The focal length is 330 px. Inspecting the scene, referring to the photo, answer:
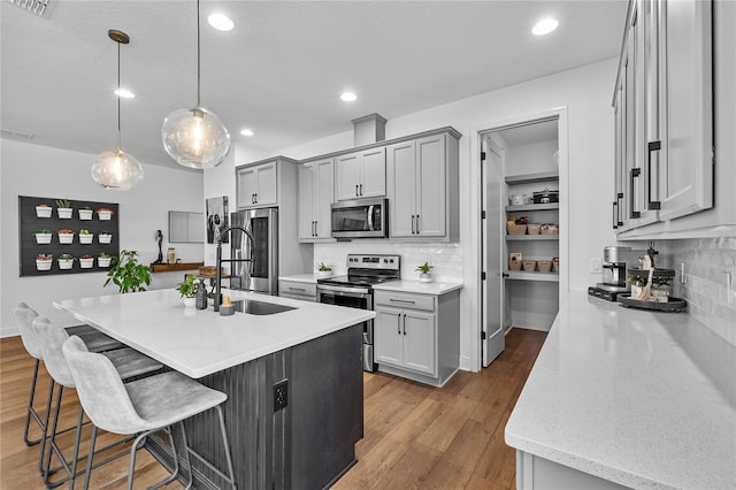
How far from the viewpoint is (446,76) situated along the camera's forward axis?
3.03 m

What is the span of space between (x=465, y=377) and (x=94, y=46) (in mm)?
4272

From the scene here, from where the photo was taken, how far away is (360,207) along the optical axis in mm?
3838

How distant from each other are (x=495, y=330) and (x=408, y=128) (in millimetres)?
2542

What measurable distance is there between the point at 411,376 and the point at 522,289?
278 cm

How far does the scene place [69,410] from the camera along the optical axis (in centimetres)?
269

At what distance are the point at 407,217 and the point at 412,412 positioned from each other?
1854 mm

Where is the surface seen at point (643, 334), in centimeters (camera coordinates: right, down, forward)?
(121, 39, 144)

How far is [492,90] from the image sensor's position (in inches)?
130

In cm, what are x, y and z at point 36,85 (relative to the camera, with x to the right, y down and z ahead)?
(-318, -152, 314)

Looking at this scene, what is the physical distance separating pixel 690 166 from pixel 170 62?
3464 mm

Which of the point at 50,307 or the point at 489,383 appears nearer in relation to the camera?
the point at 489,383

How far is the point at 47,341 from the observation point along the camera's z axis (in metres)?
1.62

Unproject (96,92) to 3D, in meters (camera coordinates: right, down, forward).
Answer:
(-2.76, -1.54, 3.33)

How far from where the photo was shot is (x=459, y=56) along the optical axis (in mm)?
2721

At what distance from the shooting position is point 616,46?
8.38ft

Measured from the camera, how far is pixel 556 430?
0.72 m

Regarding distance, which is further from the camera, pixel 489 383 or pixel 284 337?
pixel 489 383

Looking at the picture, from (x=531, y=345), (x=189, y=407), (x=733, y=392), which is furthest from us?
(x=531, y=345)

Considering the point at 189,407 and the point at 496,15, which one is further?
the point at 496,15

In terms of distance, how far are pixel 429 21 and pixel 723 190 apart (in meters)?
2.25

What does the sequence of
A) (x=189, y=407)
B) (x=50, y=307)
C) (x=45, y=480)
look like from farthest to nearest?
(x=50, y=307), (x=45, y=480), (x=189, y=407)

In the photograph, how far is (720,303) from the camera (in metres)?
1.33
